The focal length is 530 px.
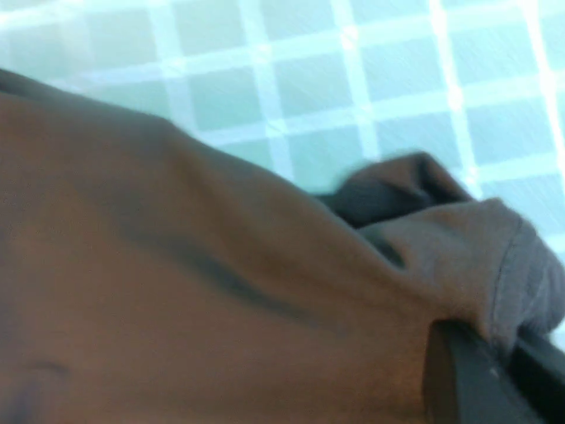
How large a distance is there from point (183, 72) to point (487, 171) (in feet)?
0.555

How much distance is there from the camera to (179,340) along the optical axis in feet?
0.748

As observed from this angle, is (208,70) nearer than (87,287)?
No

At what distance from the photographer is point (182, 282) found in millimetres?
230

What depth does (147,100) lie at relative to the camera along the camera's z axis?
0.948ft

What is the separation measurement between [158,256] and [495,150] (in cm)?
17.9

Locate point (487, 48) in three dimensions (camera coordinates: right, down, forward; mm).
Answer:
(106, -85, 280)

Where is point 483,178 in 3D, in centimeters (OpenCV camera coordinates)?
(10.5, -1.8, 27.9)

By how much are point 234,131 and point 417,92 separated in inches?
3.90

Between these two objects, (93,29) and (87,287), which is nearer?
(87,287)

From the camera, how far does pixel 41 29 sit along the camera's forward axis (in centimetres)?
29.4

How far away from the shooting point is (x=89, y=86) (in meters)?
0.287

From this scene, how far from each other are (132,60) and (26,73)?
59 millimetres

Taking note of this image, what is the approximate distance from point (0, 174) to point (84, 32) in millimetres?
89

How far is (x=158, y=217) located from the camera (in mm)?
241

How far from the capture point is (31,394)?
0.250 m

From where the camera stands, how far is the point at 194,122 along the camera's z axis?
0.949 ft

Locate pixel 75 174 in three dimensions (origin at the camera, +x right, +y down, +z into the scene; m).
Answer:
(-0.097, -0.018, 0.252)

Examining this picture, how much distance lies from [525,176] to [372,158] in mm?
79

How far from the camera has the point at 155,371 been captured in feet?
0.760

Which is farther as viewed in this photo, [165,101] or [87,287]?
[165,101]
